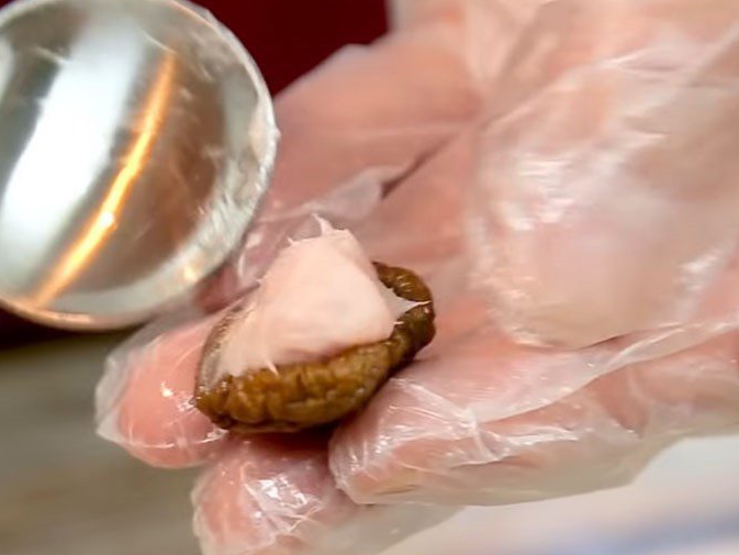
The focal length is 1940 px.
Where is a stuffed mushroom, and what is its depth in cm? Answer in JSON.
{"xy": [313, 339], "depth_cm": 26.3}
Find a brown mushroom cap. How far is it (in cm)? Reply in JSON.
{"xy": [315, 379], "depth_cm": 26.1}
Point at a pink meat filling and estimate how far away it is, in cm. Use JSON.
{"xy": [311, 307], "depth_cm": 26.5}
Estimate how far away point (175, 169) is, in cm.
30.9
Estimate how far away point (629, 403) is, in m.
0.273
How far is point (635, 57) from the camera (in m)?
0.268
